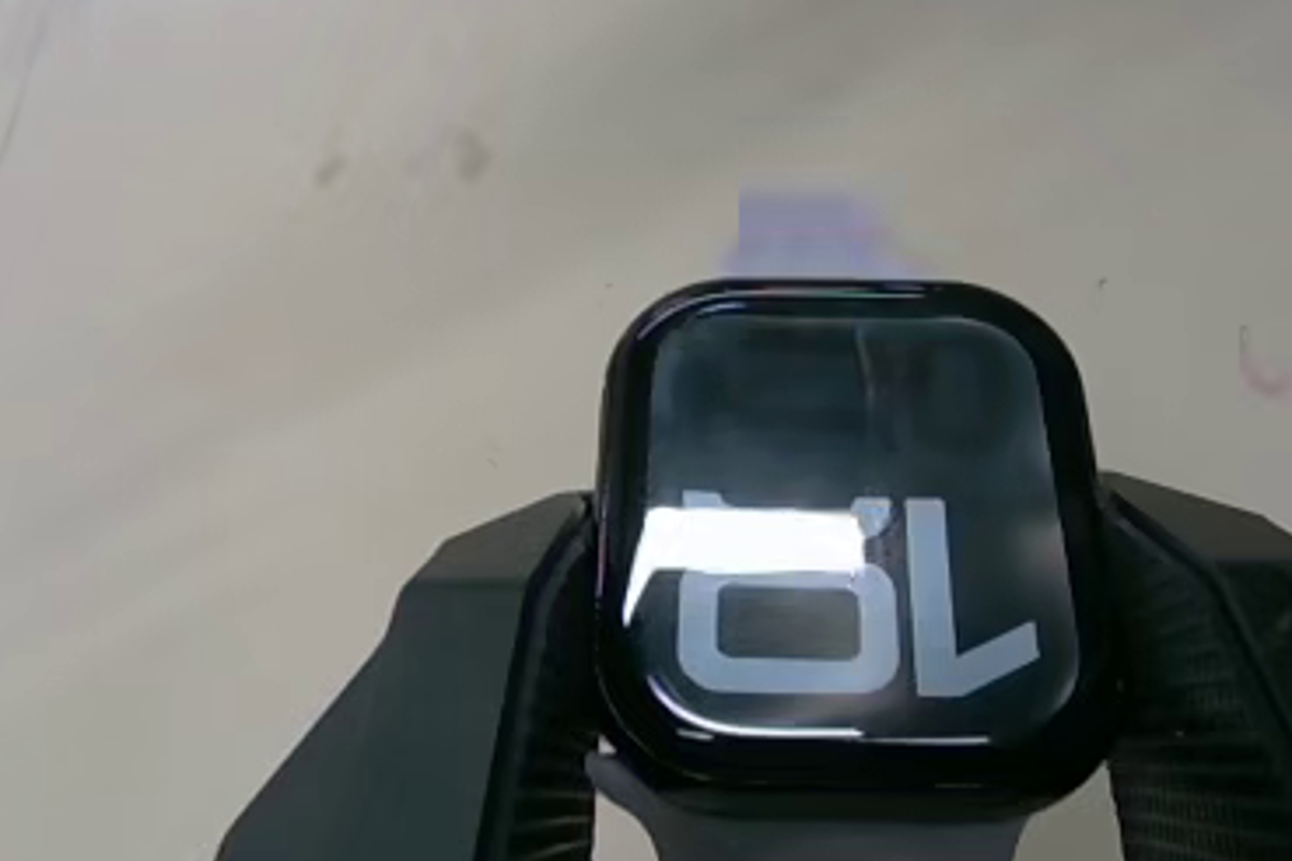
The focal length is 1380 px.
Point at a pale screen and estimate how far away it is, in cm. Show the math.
Pixel: (856, 544)
Endpoints: (636, 524), (1059, 532)
Span in pixels = √((1059 − 636)² + (532 − 524)²) = 423 px
Physical span ≈ 2.7 cm
Distance = focal length × physical span ÷ span in pixels = 1380 × 2.7 ÷ 423 = 8.8 cm
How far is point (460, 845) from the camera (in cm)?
6.2
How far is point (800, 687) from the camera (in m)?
0.082
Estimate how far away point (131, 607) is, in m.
0.298
